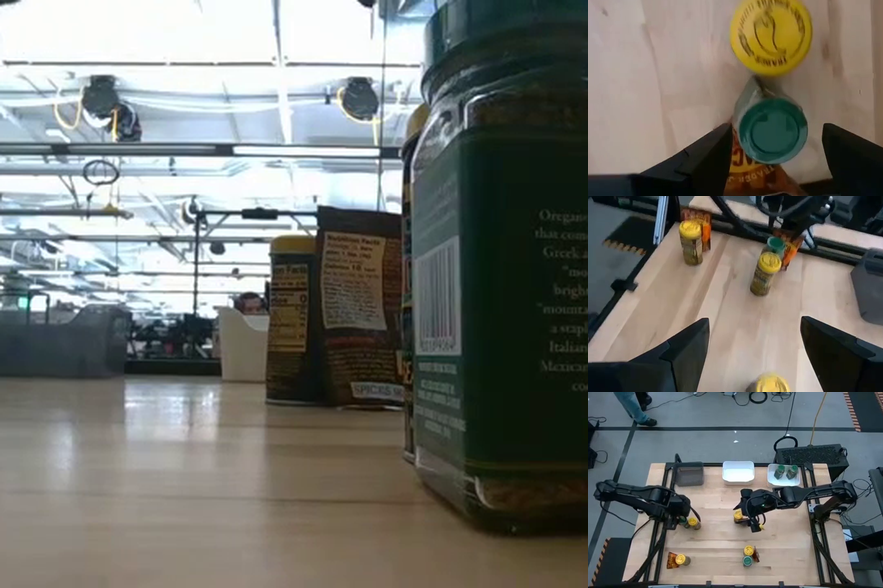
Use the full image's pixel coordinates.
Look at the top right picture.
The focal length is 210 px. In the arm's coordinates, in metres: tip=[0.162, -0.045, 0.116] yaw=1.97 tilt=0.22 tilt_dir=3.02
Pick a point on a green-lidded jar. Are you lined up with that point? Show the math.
Green-lidded jar: pixel (770, 129)
Where the gripper would land: (771, 125)
Error right in the picture ≈ 0.000 m
Error up in the picture ≈ -0.002 m
Picture right, in the arm's axes = (cos(yaw), sin(yaw)) = (cos(1.97), sin(1.97)) = (-0.389, 0.921)
Picture up, in the arm's axes = (-sin(yaw), cos(yaw)) = (-0.921, -0.389)
Move = error right * picture right + error up * picture up = 0.000 * (-0.389, 0.921) + (-0.002) * (-0.921, -0.389) = (0.002, 0.001) m
New position = tip + move = (0.162, -0.045) + (0.002, 0.001) = (0.164, -0.044) m
Length of the move = sqrt(0.002^2 + 0.001^2) = 0.002 m
Lined up (within 0.02 m)? 0.002 < 0.02, so yes
